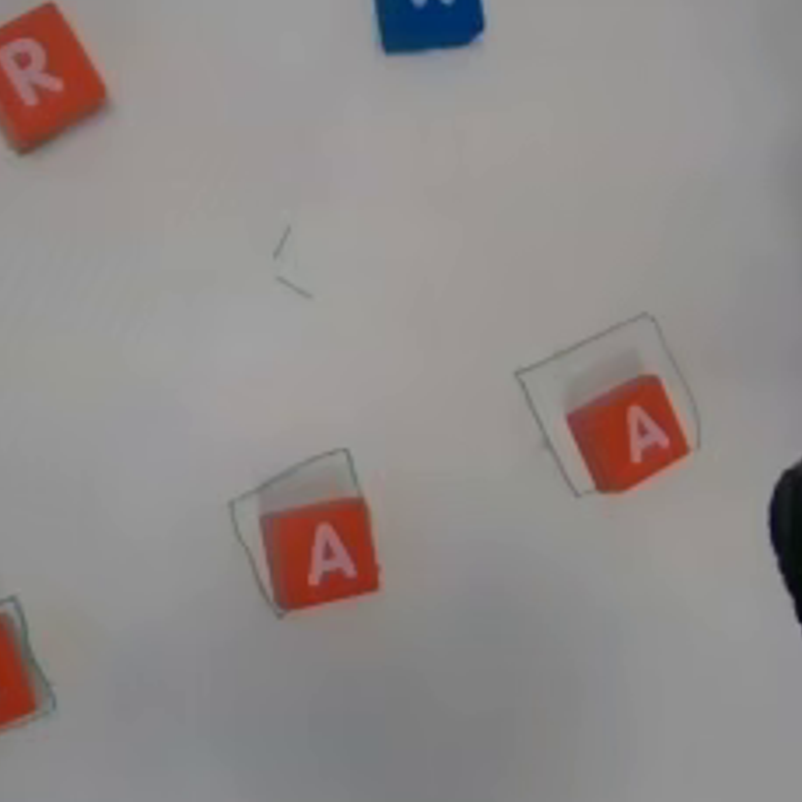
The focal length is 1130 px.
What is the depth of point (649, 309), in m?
0.389
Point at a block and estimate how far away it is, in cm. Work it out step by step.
Location: (29, 64)
Opposite edges: (4, 27), (66, 129)
Apparent size = sqrt((66 - 4)^2 + (129 - 27)^2) = 119 px
True size ≈ 3.2 cm
Depth = focal length * true size / apparent size = 1130 * 3.2 / 119 = 30.4 cm
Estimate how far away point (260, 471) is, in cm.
35.1
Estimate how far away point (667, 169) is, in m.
0.390
